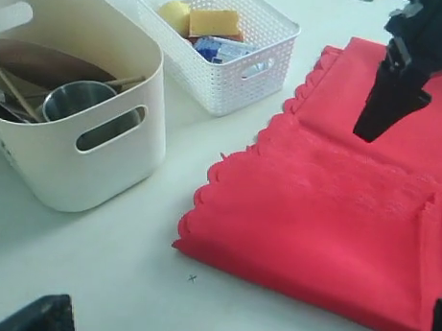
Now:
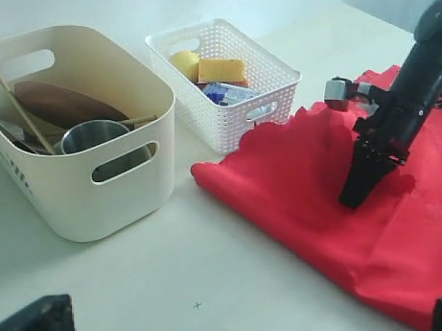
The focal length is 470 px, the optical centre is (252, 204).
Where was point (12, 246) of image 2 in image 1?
out of view
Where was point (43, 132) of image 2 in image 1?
[24, 94]
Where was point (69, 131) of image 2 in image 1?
[51, 94]
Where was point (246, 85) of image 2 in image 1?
[241, 39]
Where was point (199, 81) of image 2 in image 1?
[191, 34]
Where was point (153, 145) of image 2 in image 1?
[142, 109]
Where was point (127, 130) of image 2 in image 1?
[113, 92]
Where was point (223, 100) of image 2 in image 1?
[217, 56]
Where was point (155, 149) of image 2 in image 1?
[144, 113]
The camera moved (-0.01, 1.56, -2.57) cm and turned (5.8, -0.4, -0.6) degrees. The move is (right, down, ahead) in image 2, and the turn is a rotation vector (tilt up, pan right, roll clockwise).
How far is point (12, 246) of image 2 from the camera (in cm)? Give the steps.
Same point in image 1: out of view, so can't triangulate
Depth ≈ 53.4 cm
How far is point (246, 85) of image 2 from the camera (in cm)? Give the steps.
Same point in image 1: (241, 39)
Lens distortion: small
Without the rotation = (241, 39) rotated by (-5.8, 0.4, 0.6) degrees = (246, 91)
Parallax in y = 91 - 85 = 6 px, too small to triangulate
Depth ≈ 75.7 cm
